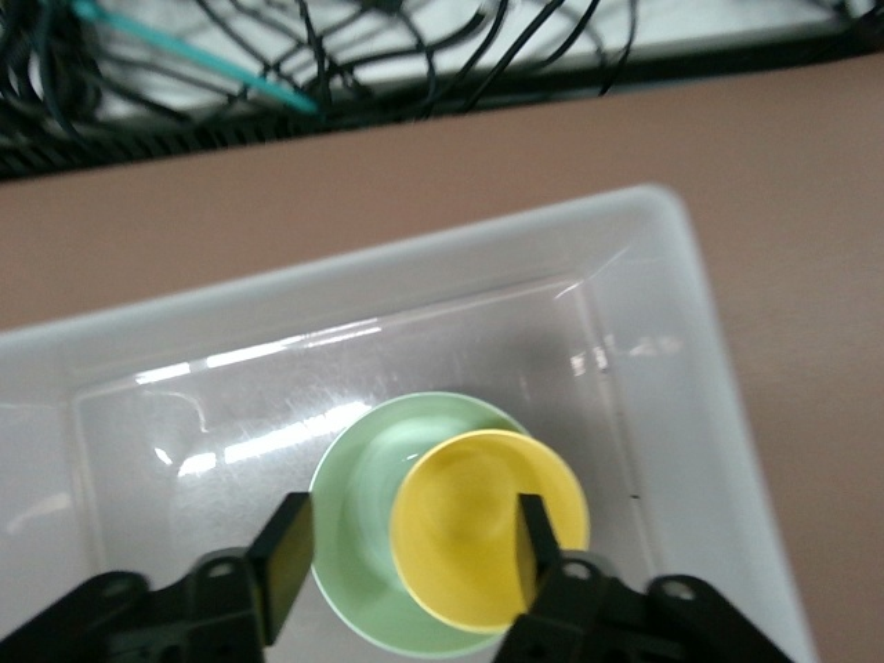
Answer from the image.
To line up with the bowl @ (355, 478), the gripper must shift left.
Right now, the cup @ (471, 510) is 0.100m from the gripper tips.
The forward offset of the bowl @ (355, 478) from the gripper's fingertips along the approach axis is 0.126m.
